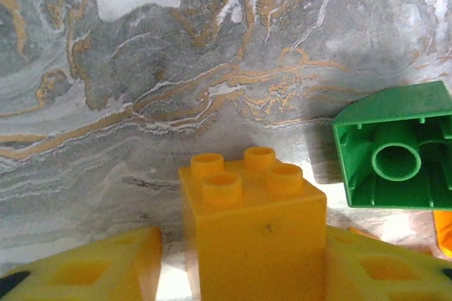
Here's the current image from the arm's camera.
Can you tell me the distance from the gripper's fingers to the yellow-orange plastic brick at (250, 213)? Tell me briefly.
The yellow-orange plastic brick at (250, 213) is located 0.031 m from the end effector's fingertips.

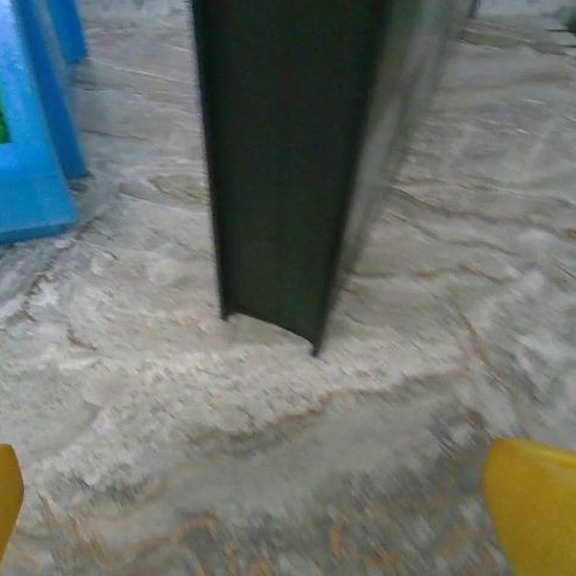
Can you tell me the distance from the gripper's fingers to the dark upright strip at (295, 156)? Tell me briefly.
The dark upright strip at (295, 156) is located 0.077 m from the end effector's fingertips.

